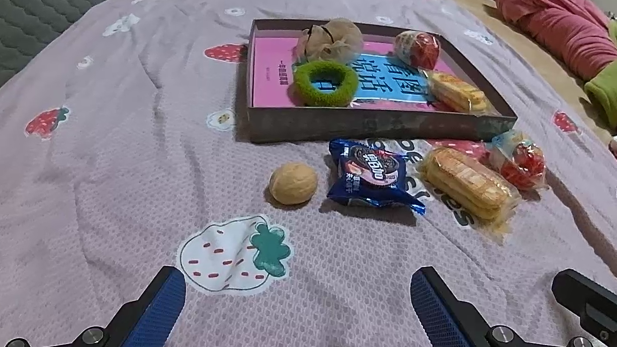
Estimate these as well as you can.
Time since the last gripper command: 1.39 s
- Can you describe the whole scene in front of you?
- I see a pale cloth printed with strawberries, with a shallow dark-edged box on it holding a fuzzy green ring, a tan bundle and some wrapped snacks. In front of the box are a small round tan item, a blue packet, a long wrapped pastry and a red item in clear wrapping. Dark gripper parts show along the bottom and right edges.
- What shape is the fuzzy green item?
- It is a ring with a hole in the middle.
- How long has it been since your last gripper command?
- It has been 1.39 s since my last gripper command.
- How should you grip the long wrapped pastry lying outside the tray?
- Gently across its narrow sides, without squeezing hard.
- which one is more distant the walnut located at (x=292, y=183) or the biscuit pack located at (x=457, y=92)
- The biscuit pack.
